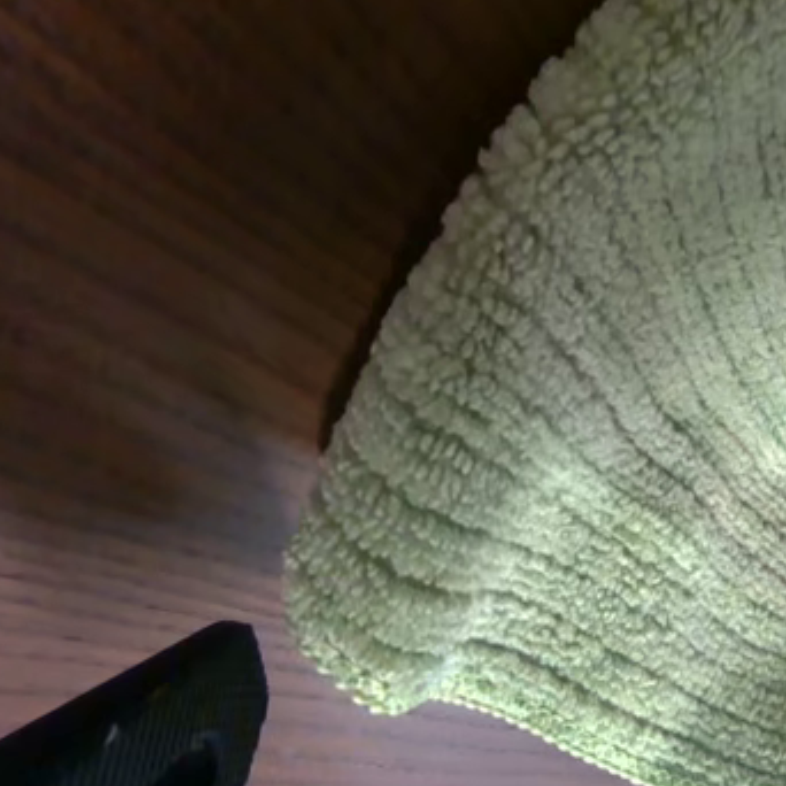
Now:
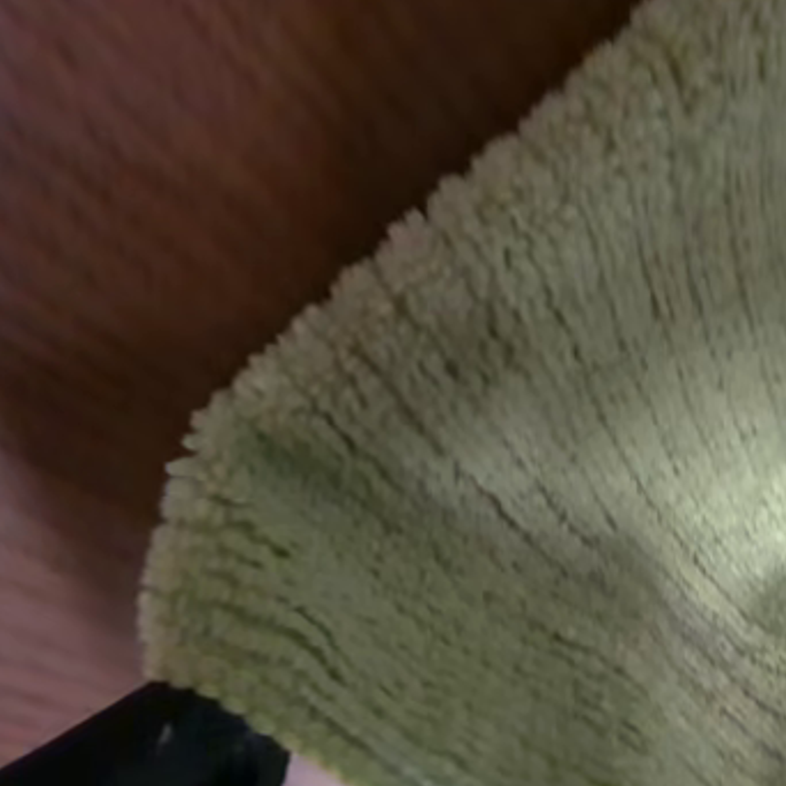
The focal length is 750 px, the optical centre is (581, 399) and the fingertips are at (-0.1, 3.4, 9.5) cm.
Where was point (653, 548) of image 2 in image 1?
[738, 425]
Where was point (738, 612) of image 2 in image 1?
out of view
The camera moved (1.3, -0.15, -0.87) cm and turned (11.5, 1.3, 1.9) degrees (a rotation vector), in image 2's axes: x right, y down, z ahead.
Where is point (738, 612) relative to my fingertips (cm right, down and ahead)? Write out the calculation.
In image 1: out of view, so can't triangulate
Estimated depth: about 14.6 cm
Right of the camera = (x - centre x) * depth / focal length = (738 - 581) * 14.6 / 750 = 3.1 cm
Down from the camera = (y - centre y) * depth / focal length = (612 - 399) * 14.6 / 750 = 4.1 cm
From the fingertips = (right, down, depth) - fingertips = (3.1, 4.1, 14.6) - (-0.1, 3.4, 9.5) = (3.2, 0.7, 5.1) cm
Between the fingers? no
